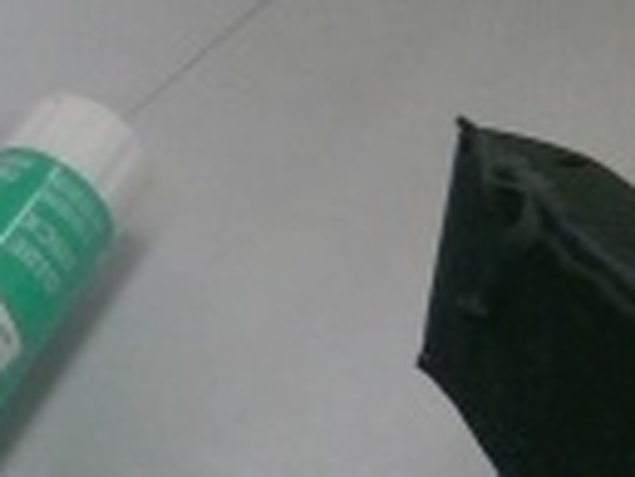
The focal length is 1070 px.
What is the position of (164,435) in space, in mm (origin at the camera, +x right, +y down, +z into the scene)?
(-25, 32, 170)

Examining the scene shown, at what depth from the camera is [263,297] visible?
191mm

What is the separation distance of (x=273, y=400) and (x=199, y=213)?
0.127 ft

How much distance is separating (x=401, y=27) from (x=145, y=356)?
0.10 meters

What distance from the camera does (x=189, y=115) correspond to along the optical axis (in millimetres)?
210

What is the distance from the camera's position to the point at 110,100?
0.21 meters

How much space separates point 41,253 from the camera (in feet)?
0.51

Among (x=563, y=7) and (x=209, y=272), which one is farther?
(x=563, y=7)

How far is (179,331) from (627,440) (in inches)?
4.12

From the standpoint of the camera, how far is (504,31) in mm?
253

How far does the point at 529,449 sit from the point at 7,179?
0.303 ft

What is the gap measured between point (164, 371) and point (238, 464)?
0.02m

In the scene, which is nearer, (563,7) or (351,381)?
(351,381)

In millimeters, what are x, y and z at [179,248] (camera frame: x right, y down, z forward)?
(-25, 2, 191)

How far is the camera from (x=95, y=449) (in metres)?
0.16

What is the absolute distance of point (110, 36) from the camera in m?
0.21

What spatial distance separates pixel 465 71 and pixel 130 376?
0.11 meters

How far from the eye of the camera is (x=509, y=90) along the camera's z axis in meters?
0.24

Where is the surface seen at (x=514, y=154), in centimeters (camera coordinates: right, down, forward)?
(1.8, -0.8, 10.8)

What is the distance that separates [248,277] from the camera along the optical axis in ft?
0.63
